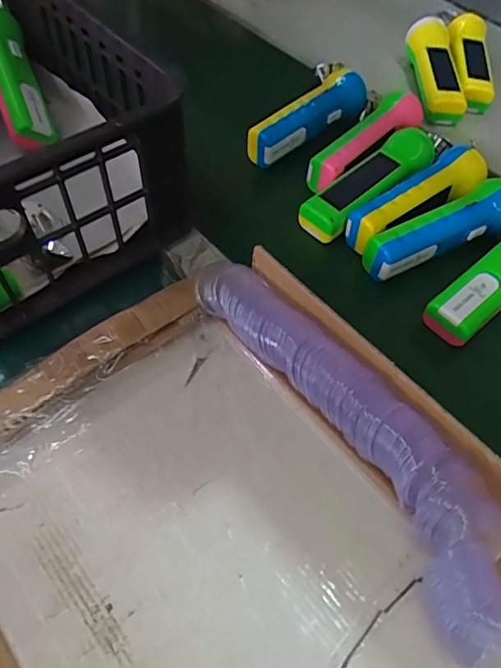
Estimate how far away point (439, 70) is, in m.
0.61
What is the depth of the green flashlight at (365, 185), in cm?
50.0
